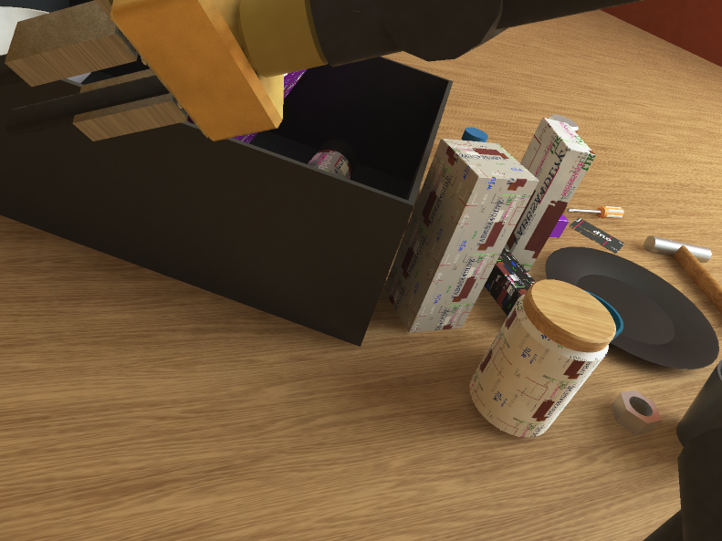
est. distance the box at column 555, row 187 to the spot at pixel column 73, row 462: 56 centimeters
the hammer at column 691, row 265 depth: 85 centimeters
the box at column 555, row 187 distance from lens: 64 centimeters
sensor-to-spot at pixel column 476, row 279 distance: 56 centimeters
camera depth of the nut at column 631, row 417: 54 centimeters
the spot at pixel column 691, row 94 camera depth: 218 centimeters
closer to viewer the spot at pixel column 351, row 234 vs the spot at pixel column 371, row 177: the spot at pixel column 351, row 234
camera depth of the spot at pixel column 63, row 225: 54 centimeters
